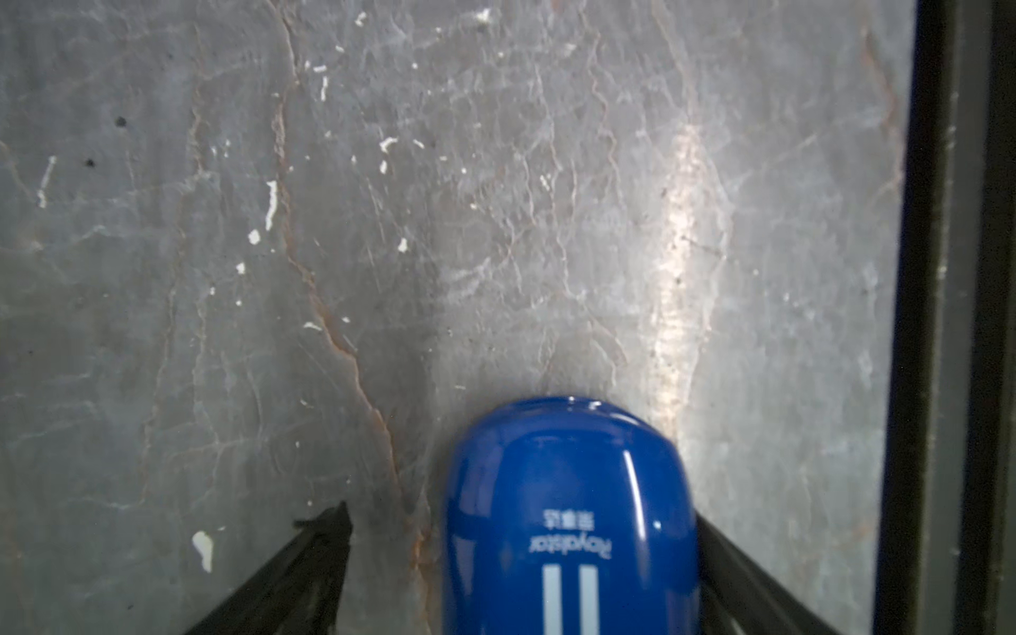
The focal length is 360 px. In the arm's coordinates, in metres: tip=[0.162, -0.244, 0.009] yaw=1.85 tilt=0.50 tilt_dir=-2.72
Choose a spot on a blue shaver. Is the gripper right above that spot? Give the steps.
Blue shaver: at (569, 523)
Going straight down, the gripper lands at: (505, 521)
Offset right in the image: about 0.014 m
Offset up in the image: about 0.013 m
Image right, in the arm's axes = (cos(yaw), sin(yaw)) = (cos(1.85), sin(1.85)) = (-0.276, 0.961)
Image up, in the arm's axes = (-sin(yaw), cos(yaw)) = (-0.961, -0.276)
Move = offset right * image right + offset up * image up = 0.014 * (-0.276, 0.961) + 0.013 * (-0.961, -0.276) = (-0.016, 0.010) m
New position = tip + move = (0.162, -0.244) + (-0.016, 0.010) = (0.146, -0.234) m
Distance to move = sqrt((-0.016)^2 + 0.010^2) = 0.019 m
Lined up (within 0.02 m)? 0.019 < 0.02, so yes
